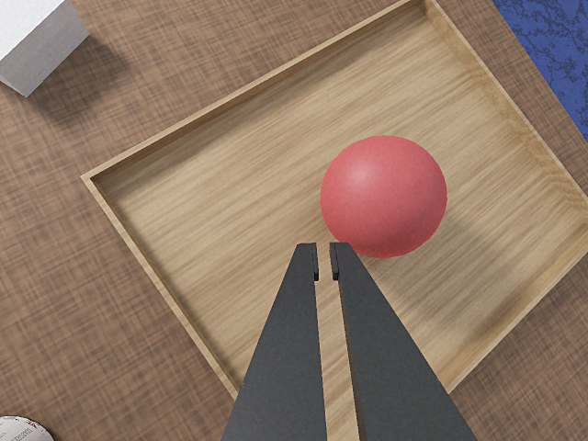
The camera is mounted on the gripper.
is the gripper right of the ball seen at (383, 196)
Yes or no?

No

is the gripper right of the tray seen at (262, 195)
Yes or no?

Yes

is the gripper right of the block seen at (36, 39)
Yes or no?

Yes

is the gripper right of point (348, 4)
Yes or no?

No

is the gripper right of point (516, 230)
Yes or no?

No

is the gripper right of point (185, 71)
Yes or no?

Yes

